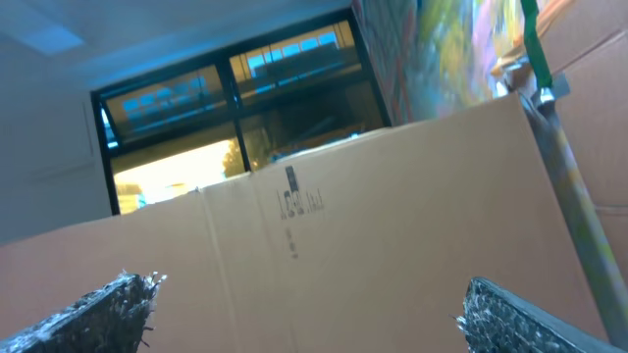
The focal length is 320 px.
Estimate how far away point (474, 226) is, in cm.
73.6
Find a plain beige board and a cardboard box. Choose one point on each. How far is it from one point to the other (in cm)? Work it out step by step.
Plain beige board: at (592, 109), depth ≈ 63.5 cm
Cardboard box: at (321, 254), depth ≈ 77.9 cm
Offset across the image ≈ 63.2 cm
Depth offset = 77.9 - 63.5 = 14.4 cm
Straight-line distance = √(offset across the image² + depth offset²) = √(63.2² + 14.4²) = 64.8 cm
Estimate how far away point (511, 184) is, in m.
0.735
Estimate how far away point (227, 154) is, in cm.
288.8
